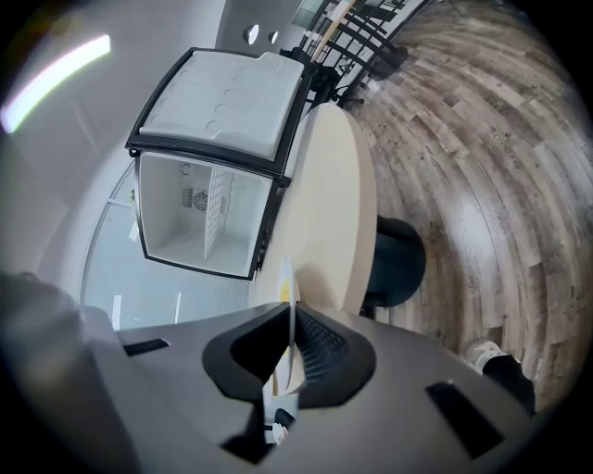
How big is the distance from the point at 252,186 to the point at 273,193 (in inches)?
8.68

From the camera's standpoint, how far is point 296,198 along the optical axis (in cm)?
29.4

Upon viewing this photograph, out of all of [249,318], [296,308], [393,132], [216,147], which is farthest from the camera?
[393,132]

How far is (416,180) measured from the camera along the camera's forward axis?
66.5 cm

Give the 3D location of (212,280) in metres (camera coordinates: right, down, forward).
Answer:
(-0.673, 0.353, 1.008)

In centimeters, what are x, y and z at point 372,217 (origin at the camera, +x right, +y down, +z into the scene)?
(7.0, -1.8, 12.0)

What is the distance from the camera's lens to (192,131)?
0.244 meters

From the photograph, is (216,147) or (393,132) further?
(393,132)

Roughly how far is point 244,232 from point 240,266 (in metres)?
0.180

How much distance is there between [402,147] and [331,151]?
1.013 m

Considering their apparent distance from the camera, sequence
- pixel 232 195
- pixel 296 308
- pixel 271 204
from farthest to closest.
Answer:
pixel 232 195
pixel 271 204
pixel 296 308

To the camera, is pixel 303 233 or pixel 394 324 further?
pixel 394 324

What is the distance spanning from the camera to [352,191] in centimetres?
12.9

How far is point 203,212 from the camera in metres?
0.570

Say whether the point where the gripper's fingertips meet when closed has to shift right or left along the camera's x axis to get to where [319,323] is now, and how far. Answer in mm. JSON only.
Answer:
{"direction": "right", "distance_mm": 22}

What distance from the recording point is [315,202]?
0.207 metres

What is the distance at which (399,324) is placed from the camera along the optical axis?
23.95 inches

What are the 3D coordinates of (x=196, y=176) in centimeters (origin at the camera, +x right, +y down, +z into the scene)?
(-41.7, -25.3, 49.2)

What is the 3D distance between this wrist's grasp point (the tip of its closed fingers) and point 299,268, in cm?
9.0

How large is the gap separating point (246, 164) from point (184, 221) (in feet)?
1.634

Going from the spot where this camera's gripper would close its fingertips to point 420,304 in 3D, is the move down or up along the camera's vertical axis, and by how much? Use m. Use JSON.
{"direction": "down", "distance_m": 0.298}

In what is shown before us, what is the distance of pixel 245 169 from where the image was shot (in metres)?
0.327

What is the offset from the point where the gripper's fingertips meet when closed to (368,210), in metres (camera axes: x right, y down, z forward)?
(0.073, -0.077, 0.014)

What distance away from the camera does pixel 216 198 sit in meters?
0.456

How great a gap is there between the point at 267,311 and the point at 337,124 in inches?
10.27

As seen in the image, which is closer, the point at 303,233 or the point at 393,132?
the point at 303,233

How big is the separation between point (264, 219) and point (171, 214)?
1.514ft
